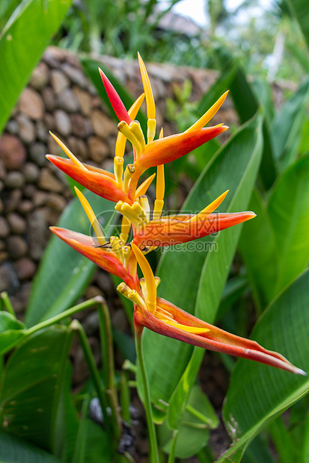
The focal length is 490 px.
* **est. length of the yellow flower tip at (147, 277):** 6 cm
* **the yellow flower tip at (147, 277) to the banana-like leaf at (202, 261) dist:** 25 cm
